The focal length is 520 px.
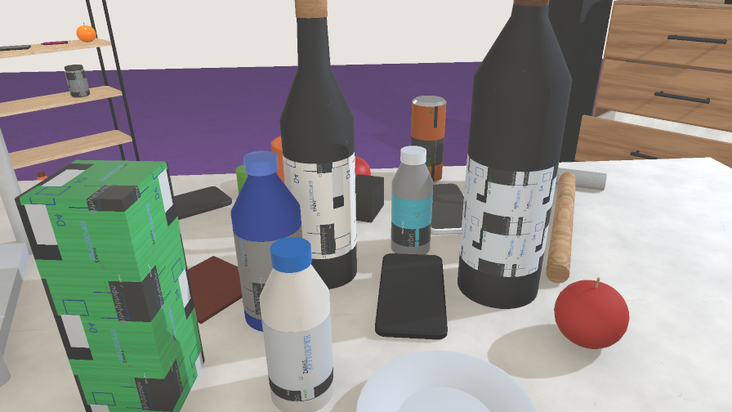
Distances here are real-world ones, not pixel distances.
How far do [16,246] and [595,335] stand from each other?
2.166ft

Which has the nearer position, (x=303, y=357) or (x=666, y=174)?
(x=303, y=357)

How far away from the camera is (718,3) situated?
57.40 inches

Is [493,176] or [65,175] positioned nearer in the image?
[65,175]

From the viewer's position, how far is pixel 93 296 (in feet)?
1.20

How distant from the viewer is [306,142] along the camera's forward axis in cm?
50.4

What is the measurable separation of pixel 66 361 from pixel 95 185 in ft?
0.73

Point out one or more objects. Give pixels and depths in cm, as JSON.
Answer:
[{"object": "box", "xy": [117, 282], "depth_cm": 35.8}, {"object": "bottle", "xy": [513, 159], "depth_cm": 47.2}, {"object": "phone", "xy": [412, 297], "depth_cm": 54.9}]

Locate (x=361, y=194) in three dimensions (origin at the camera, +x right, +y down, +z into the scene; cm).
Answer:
(-0.6, -1.5, 70.8)

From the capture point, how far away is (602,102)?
5.499ft

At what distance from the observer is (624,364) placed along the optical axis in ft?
1.54

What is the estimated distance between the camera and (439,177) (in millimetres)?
841

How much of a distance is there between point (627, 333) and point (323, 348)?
1.008 ft

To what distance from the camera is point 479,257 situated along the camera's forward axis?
53.0 cm

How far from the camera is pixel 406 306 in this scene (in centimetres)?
53.5

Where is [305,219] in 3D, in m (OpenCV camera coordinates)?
(-0.064, 0.014, 0.543)

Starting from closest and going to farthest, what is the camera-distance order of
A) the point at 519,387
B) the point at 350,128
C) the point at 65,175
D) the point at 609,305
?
the point at 65,175 < the point at 519,387 < the point at 609,305 < the point at 350,128

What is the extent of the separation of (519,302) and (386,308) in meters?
0.14
